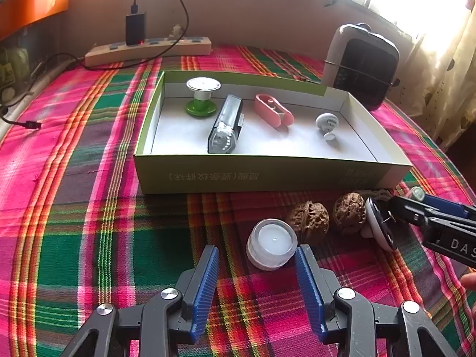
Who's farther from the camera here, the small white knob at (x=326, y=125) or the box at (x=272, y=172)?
The small white knob is the more distant one.
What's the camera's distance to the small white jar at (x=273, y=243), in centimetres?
It's roughly 12.1 cm from the lens.
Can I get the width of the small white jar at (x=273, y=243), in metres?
Approximately 0.031 m.
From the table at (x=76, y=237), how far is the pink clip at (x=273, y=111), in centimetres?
I get 20.4 cm.
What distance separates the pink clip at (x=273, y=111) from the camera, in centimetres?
The camera is 21.5 cm from the pink clip at (x=273, y=111).
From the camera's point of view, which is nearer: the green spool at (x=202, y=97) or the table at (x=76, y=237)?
Going with the table.
